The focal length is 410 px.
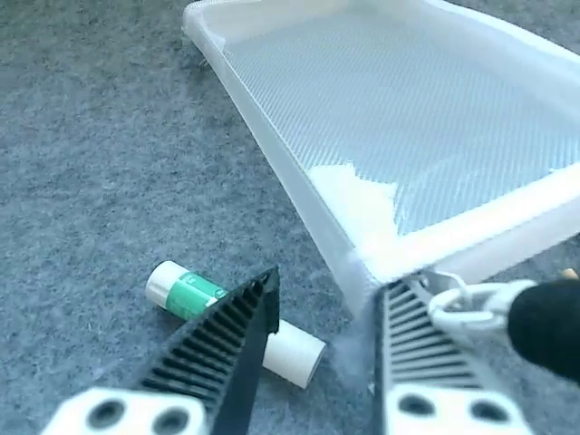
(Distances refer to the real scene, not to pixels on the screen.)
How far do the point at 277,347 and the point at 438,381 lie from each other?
0.101 metres

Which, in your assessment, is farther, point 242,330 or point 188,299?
point 188,299

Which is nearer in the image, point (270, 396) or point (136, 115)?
point (270, 396)

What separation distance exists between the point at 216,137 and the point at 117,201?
65mm

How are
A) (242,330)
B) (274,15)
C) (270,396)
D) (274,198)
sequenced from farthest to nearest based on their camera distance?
(274,15) > (274,198) > (270,396) > (242,330)

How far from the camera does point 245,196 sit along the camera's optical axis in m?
0.219

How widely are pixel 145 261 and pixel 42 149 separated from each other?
10.5cm

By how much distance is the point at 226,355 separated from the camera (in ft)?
0.304

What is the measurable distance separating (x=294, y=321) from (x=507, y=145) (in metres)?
0.131

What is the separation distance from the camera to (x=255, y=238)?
208mm

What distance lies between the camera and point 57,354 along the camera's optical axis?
0.629 ft

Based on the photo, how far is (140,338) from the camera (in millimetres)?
192

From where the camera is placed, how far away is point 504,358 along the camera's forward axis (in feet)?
0.570

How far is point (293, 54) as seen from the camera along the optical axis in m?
0.256

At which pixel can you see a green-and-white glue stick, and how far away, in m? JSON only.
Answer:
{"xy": [185, 289], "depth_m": 0.184}

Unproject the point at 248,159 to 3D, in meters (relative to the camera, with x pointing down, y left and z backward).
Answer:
(-0.033, 0.024, -0.229)

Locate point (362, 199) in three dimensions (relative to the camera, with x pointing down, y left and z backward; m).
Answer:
(-0.009, -0.032, -0.183)

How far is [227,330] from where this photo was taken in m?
0.101
